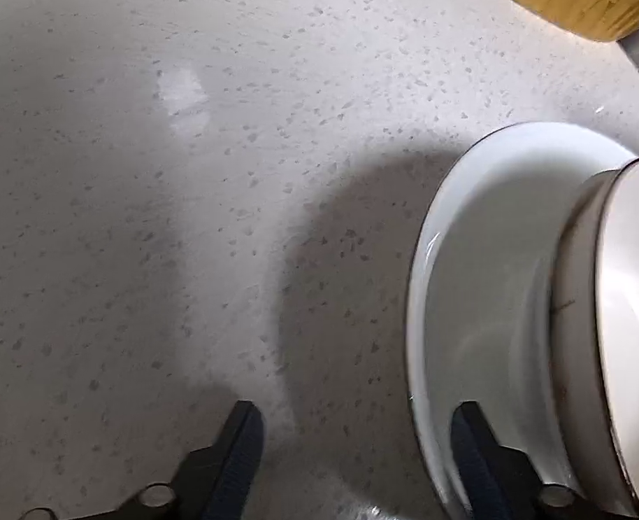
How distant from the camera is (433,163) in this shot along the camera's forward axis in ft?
0.58

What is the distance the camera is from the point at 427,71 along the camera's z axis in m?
0.20

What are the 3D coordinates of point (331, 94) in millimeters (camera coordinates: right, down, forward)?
(4, -70, 177)

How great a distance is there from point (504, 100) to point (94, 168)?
0.19 metres

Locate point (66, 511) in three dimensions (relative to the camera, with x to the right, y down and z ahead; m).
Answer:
(-0.085, 0.077, 0.106)

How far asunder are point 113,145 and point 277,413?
0.378ft

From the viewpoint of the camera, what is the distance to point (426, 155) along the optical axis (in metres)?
0.18

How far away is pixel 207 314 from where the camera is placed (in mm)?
138

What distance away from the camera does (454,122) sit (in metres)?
0.19

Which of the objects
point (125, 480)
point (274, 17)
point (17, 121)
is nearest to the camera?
point (125, 480)

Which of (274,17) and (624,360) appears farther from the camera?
(274,17)

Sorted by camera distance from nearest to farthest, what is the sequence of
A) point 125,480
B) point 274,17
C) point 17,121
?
point 125,480 → point 17,121 → point 274,17

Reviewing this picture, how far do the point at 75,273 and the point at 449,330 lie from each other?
12.7cm

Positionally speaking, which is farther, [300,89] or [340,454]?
[300,89]

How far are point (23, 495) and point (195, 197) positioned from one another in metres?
0.12

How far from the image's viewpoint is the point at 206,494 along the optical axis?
7.4 centimetres

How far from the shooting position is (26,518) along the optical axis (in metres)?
0.06

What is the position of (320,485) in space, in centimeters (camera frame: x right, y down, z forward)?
(-0.1, 7.2, 12.7)

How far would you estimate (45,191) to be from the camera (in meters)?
0.14

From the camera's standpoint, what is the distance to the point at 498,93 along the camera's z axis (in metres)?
0.20

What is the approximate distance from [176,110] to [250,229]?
60 millimetres

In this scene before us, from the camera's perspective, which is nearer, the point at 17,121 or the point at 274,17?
the point at 17,121

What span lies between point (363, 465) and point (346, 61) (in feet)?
0.55
